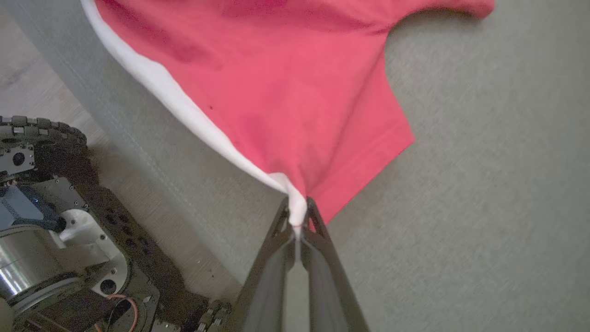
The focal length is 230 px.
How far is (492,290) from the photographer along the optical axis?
0.192 metres

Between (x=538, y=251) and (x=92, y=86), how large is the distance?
1.365 feet

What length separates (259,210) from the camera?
18.6 centimetres

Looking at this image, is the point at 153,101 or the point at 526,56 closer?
the point at 153,101

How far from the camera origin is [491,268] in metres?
0.192

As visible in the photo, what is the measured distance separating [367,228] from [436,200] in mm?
64

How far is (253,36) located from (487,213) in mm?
247

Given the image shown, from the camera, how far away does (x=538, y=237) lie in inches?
7.79

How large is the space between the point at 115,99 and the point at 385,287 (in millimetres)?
271

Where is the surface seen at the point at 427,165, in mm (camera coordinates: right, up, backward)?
(110, 16, -189)

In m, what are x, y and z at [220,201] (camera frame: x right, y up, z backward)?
(-0.062, -0.014, -0.188)

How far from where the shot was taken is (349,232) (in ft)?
0.608

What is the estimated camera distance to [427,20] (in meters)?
0.196

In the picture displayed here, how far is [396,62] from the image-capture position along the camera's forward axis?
190 millimetres

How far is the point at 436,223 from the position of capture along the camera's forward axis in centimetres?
18.9

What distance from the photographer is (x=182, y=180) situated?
0.187 metres

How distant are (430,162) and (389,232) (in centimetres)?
6.8

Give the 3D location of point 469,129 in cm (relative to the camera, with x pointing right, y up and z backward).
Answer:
(15.2, 4.8, -19.5)

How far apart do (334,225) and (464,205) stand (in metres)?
0.114
